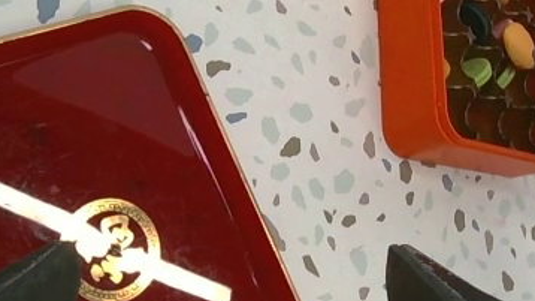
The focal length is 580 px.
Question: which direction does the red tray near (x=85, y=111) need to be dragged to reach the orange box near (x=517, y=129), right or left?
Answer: Right.

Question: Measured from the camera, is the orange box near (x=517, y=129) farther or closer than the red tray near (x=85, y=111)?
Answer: Farther.

